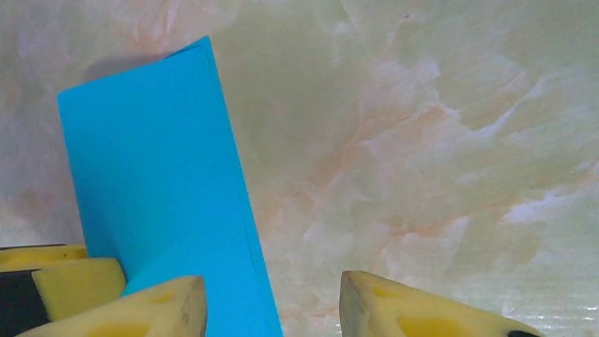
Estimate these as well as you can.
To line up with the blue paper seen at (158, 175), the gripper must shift left.
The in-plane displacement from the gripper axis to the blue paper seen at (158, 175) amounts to 49mm to the left and 21mm down.
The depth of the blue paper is 181mm.
